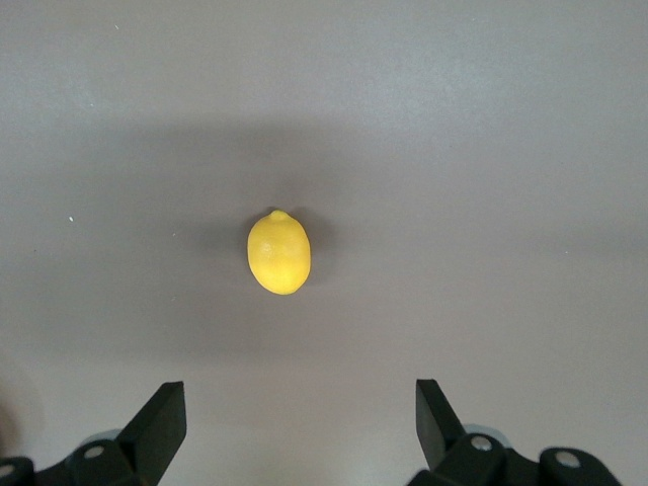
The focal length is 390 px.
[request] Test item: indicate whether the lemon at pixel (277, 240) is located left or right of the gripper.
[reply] left
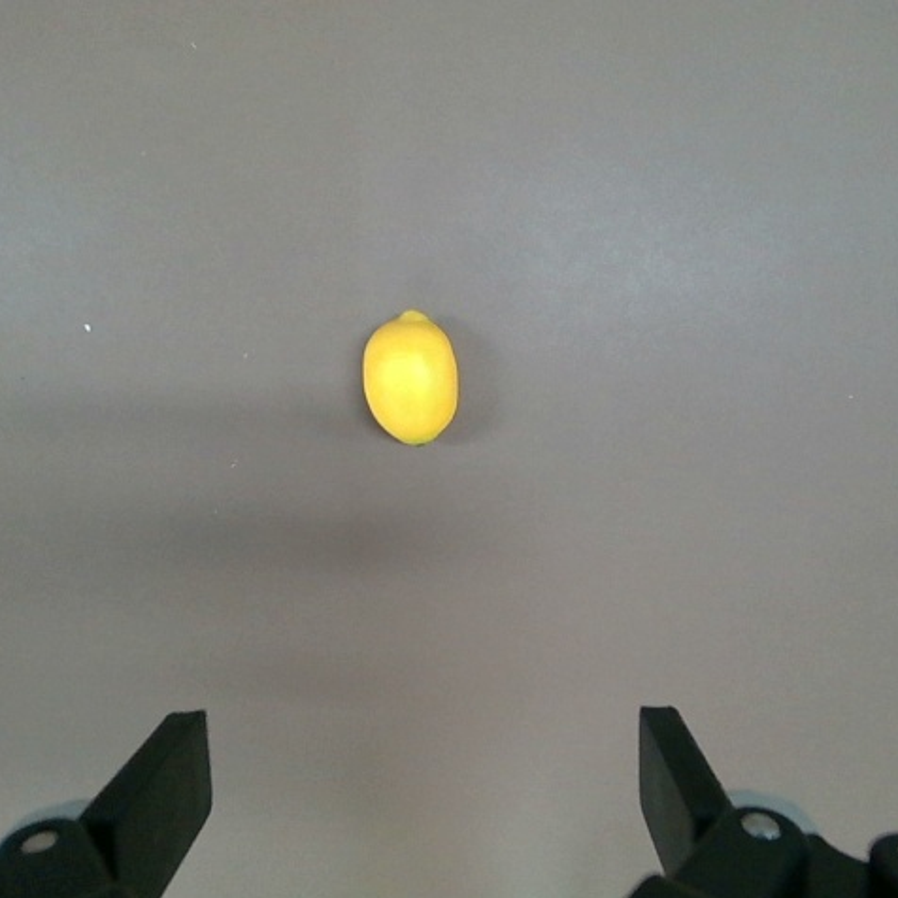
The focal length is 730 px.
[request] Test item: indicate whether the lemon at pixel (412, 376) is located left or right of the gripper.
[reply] left
